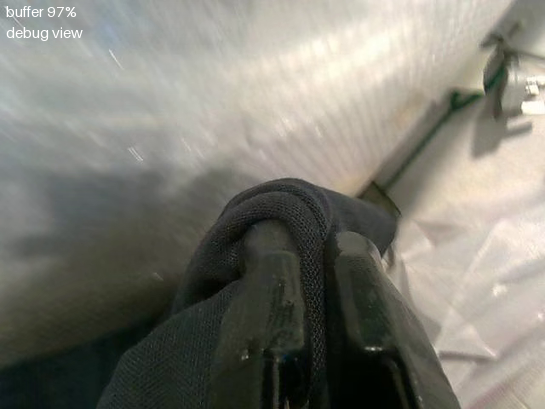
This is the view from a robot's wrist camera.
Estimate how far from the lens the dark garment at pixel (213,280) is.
0.108 m
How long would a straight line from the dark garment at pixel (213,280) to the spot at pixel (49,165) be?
0.063 m
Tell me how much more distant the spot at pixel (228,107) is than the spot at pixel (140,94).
0.024 m
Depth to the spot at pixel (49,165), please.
0.109 m
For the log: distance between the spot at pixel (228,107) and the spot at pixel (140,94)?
0.034 m
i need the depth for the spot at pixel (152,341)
0.087 m
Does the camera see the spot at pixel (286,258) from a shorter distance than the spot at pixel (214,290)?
yes
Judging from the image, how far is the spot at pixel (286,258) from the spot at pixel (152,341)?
0.042 m
